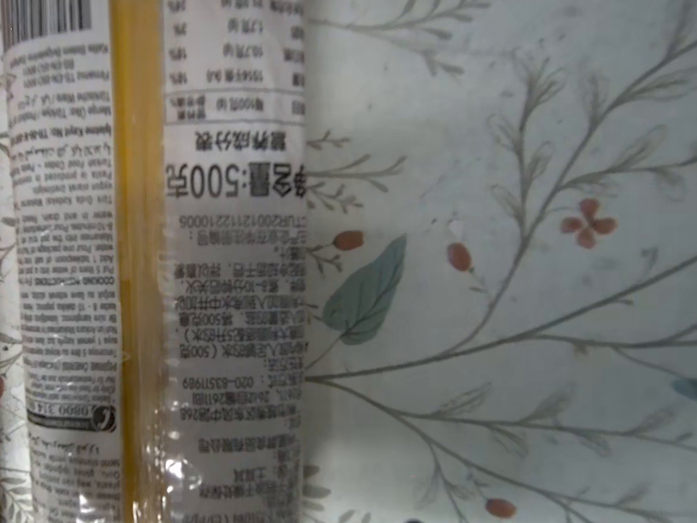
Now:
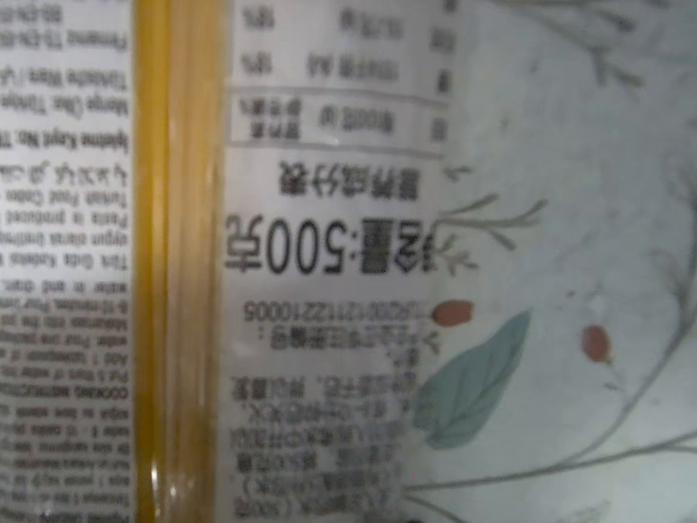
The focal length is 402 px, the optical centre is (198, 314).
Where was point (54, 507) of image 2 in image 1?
[71, 358]
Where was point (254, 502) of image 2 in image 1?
[192, 347]
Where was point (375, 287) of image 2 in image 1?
[261, 205]
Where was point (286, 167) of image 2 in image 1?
[199, 134]
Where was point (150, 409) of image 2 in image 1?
[128, 289]
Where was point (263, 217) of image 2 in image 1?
[187, 164]
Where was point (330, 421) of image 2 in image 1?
[239, 292]
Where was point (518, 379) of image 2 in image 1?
[403, 286]
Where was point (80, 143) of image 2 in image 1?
[84, 132]
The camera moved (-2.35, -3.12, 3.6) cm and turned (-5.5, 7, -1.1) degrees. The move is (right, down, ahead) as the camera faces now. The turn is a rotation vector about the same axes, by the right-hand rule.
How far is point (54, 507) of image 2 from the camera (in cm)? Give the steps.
Same point in image 1: (71, 358)
Lens distortion: small, but non-square pixels can throw off triangulation
Depth ≈ 7.0 cm
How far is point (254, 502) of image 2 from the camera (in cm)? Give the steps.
Same point in image 1: (192, 347)
Lens distortion: small, but non-square pixels can throw off triangulation
Depth ≈ 6.7 cm
